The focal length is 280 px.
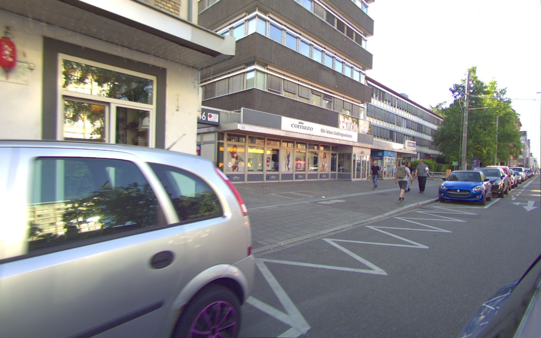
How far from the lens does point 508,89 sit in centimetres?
4900

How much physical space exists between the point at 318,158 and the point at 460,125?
27.0 metres

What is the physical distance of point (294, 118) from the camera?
17.0 metres

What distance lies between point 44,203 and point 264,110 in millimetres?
14533

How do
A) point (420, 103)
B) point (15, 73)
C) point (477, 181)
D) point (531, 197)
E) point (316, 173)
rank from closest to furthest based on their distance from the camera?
point (15, 73) → point (477, 181) → point (531, 197) → point (316, 173) → point (420, 103)

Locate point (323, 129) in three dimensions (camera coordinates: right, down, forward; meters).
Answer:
(3.88, -2.38, 19.17)

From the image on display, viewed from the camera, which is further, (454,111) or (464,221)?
(454,111)

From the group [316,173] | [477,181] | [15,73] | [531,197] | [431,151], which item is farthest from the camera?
[431,151]

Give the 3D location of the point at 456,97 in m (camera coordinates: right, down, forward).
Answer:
(26.60, -9.20, 39.20)

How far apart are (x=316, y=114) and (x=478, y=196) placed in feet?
34.9

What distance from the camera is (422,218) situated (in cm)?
845

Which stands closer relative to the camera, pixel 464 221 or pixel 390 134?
pixel 464 221

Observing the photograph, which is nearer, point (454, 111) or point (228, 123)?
point (228, 123)

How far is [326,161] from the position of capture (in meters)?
22.1

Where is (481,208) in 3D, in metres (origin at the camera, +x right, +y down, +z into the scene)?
(8.23, 1.57, 10.72)

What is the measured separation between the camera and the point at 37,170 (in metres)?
1.51

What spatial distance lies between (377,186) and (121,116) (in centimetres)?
1481

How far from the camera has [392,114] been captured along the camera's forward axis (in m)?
54.5

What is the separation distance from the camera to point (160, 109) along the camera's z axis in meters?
6.14

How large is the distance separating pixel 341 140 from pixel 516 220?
13.0 m

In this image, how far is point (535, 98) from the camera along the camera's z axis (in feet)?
84.5

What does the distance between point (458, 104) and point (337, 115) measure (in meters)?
26.9

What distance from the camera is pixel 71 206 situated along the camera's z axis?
257 cm
